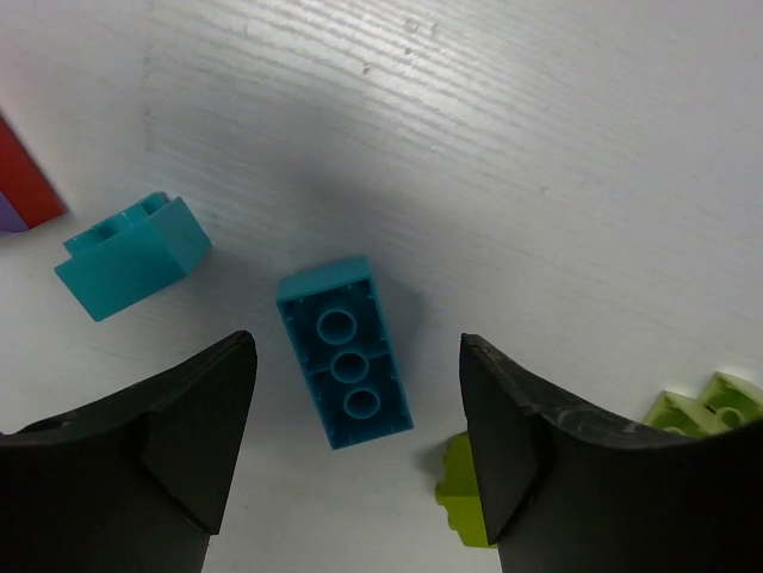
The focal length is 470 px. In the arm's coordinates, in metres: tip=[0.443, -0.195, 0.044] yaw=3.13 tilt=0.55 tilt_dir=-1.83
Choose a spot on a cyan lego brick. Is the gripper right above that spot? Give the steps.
Cyan lego brick: pixel (329, 307)
Where the gripper would land: (353, 333)
Gap right in the picture ≈ -0.008 m
Gap up in the picture ≈ 0.010 m
Picture right, in the arm's axes = (cos(yaw), sin(yaw)) = (cos(3.13), sin(3.13)) = (-1.000, 0.012)
Picture up, in the arm's axes = (-sin(yaw), cos(yaw)) = (-0.012, -1.000)
Move = gap right × picture right + gap up × picture up = -0.008 × (-1.000, 0.012) + 0.010 × (-0.012, -1.000) = (0.008, -0.010) m
Goal = tip + move = (0.443, -0.195) + (0.008, -0.010) = (0.451, -0.205) m
Length of the move = √(0.008² + (-0.010)²) = 0.013 m
Lined up (within 0.02 m)? 0.013 < 0.02, so yes
